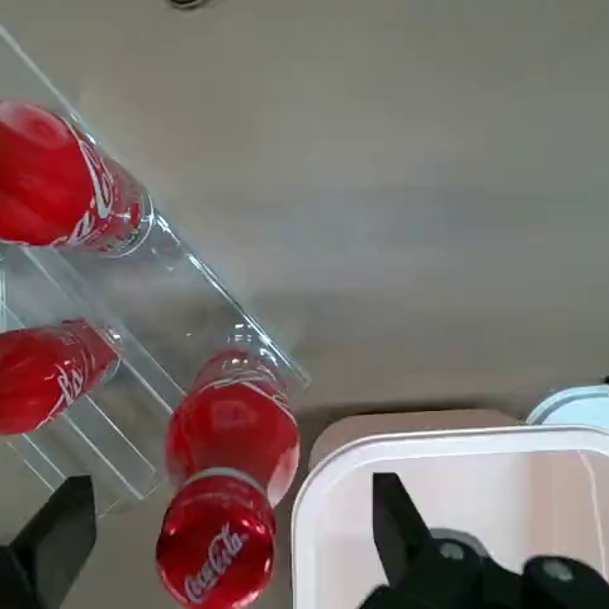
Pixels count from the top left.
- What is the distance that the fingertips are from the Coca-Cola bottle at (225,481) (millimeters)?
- about 33 mm
